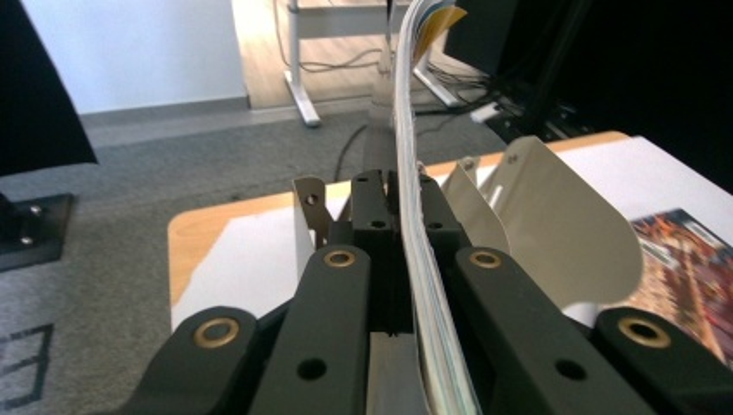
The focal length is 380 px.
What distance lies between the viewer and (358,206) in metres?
0.096

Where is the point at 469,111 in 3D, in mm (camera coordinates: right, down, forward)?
(547, -506, 1982)

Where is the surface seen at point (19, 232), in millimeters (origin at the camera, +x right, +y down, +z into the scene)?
(-1074, 79, 1154)

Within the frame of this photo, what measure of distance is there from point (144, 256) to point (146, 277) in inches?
3.16

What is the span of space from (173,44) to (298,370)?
174.3 centimetres

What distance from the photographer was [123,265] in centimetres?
112.0

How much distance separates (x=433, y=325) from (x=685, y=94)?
1.679 meters

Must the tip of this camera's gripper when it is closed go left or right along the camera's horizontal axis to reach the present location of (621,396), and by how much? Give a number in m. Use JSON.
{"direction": "right", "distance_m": 0.022}

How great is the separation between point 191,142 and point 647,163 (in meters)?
1.554

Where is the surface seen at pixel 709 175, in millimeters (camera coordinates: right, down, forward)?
(1181, -109, 1279)

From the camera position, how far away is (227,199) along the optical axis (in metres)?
1.356

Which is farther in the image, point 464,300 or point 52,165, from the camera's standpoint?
point 52,165

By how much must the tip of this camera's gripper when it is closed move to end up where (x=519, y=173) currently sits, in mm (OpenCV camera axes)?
(129, -32, 226)

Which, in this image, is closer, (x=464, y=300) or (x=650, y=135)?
(x=464, y=300)

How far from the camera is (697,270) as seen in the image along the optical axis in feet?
1.339

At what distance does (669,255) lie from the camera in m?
0.421

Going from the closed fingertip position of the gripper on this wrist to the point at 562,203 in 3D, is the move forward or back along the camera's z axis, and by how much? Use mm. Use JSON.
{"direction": "forward", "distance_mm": 188}

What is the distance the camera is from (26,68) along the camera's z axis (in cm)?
92.4

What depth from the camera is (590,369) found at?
50mm

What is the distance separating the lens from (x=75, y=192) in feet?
4.306

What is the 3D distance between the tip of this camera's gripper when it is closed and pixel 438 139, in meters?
1.725

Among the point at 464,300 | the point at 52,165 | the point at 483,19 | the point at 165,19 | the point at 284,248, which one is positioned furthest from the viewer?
the point at 483,19

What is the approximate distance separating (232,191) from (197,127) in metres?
0.461

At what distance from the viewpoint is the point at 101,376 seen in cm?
89.6

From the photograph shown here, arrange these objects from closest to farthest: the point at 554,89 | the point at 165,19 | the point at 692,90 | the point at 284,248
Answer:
the point at 284,248 < the point at 692,90 < the point at 165,19 < the point at 554,89

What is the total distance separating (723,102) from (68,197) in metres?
2.187

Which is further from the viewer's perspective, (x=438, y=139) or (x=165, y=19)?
(x=438, y=139)
